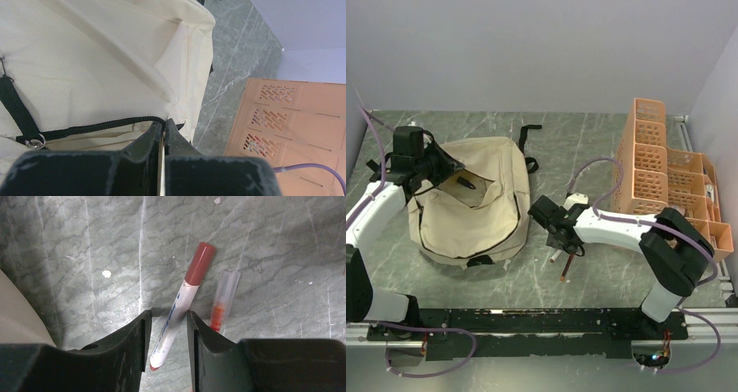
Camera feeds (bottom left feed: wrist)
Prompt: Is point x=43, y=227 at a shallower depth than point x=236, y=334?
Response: yes

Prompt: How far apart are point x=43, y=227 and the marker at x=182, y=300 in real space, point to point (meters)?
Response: 0.117 metres

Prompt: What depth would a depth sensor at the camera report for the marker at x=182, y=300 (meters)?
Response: 0.140 metres

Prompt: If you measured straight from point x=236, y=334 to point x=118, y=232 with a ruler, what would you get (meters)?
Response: 0.129 metres

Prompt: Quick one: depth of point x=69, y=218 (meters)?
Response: 0.126 metres

